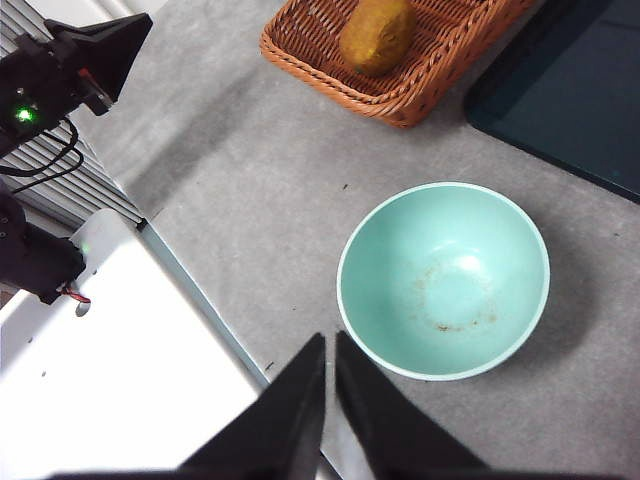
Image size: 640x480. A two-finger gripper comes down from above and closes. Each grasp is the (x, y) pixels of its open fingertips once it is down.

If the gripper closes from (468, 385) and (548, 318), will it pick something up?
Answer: No

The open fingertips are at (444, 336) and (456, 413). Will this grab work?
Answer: Yes

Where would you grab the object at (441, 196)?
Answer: [[481, 280], [583, 256]]

